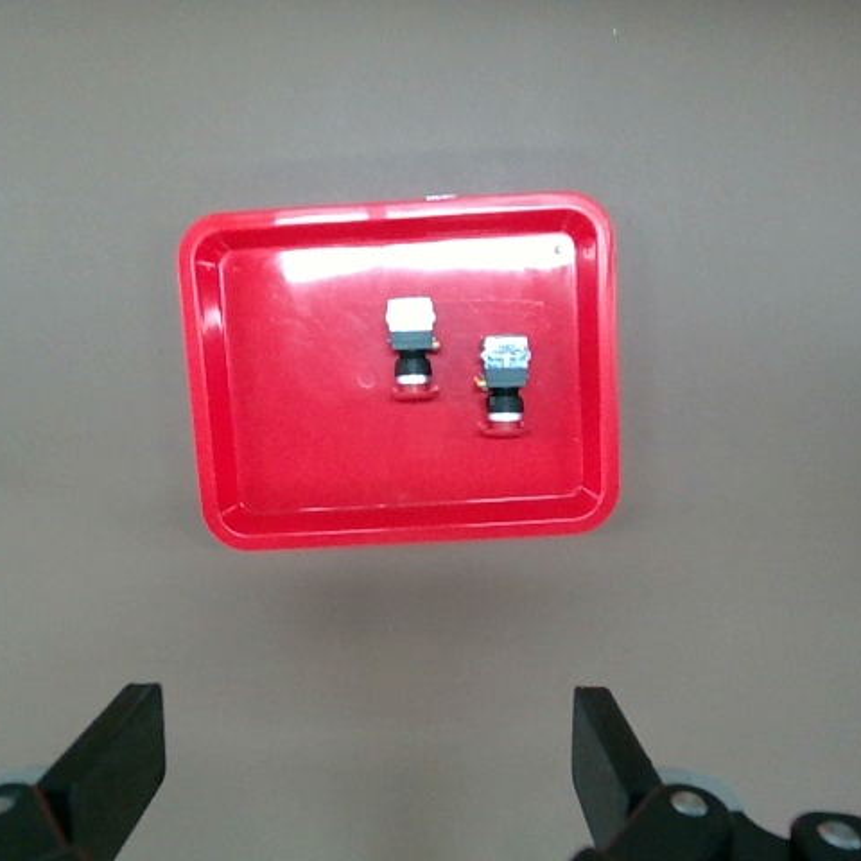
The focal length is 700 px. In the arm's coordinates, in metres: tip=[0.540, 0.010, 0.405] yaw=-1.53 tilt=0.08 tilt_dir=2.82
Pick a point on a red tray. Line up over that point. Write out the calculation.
Red tray: pixel (311, 456)
Going straight down, the gripper lands at: (415, 434)
Offset right in the picture ≈ -0.087 m
Offset up in the picture ≈ -0.016 m
Picture right, in the arm's axes = (cos(yaw), sin(yaw)) = (cos(-1.53), sin(-1.53)) = (0.041, -0.999)
Picture up, in the arm's axes = (-sin(yaw), cos(yaw)) = (0.999, 0.041)
Move = offset right · picture right + offset up · picture up = -0.087 · (0.041, -0.999) + (-0.016) · (0.999, 0.041) = (-0.020, 0.086) m
Target = tip + move = (0.540, 0.010) + (-0.020, 0.086) = (0.520, 0.096) m
Length of the move = √((-0.020)² + 0.086²) = 0.088 m
Lined up before the move (within 0.02 m)? 0.088 ≥ 0.02, so no
